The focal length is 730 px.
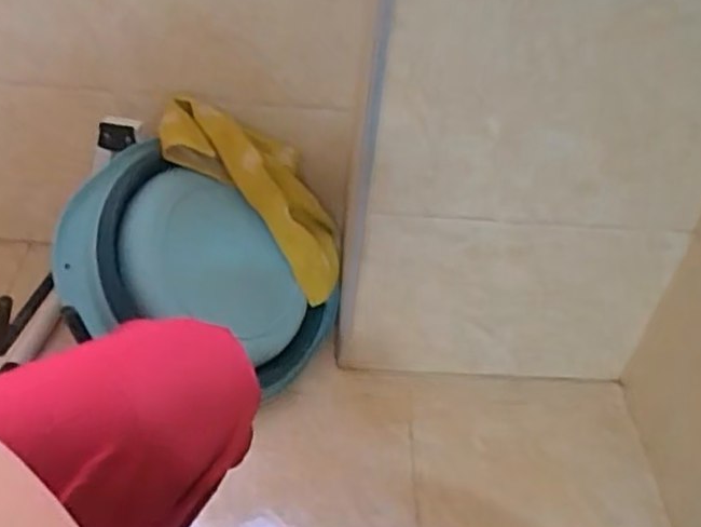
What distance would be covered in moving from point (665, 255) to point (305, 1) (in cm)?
56.0

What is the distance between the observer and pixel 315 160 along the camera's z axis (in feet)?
3.445

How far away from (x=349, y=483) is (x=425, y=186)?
1.259 feet

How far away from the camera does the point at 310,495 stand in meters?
0.910

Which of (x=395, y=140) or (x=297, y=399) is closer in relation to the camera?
(x=395, y=140)

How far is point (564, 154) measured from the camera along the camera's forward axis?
82.1 cm

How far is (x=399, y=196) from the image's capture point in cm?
86.5

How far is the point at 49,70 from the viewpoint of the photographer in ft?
3.175

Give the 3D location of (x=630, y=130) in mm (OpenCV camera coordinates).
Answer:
(306, -146, 793)

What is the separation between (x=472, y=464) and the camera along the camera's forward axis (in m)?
0.943

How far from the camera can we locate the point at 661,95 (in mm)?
773

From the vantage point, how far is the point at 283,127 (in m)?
1.034

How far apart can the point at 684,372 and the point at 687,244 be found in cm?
15.7

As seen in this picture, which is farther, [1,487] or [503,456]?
[503,456]

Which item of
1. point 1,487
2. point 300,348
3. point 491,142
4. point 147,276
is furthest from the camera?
point 300,348

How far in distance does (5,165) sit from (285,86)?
43.8cm

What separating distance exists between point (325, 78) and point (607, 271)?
453mm

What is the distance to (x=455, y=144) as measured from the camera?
821 millimetres

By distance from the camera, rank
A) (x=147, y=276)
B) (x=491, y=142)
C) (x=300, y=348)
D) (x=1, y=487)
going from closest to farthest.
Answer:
(x=1, y=487)
(x=491, y=142)
(x=147, y=276)
(x=300, y=348)

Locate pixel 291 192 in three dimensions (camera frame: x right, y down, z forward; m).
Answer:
(-0.082, -0.098, 1.006)

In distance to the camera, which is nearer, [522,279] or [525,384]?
[522,279]

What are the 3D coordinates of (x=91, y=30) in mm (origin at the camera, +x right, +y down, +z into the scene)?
(-336, -301, 939)
